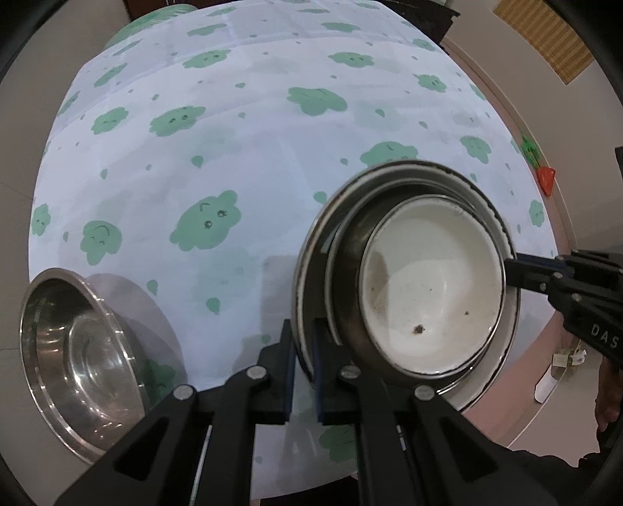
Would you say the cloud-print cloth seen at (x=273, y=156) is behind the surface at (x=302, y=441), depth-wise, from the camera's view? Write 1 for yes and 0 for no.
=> 1
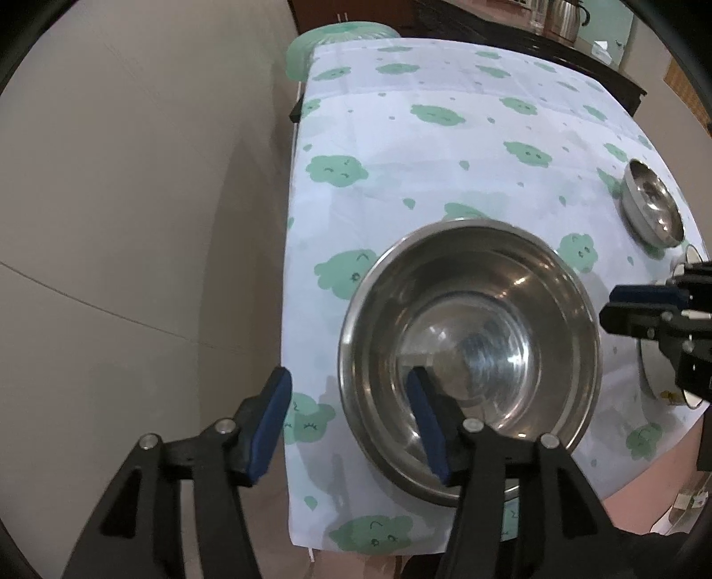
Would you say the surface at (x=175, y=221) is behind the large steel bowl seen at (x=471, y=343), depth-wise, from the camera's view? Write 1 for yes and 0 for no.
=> 1
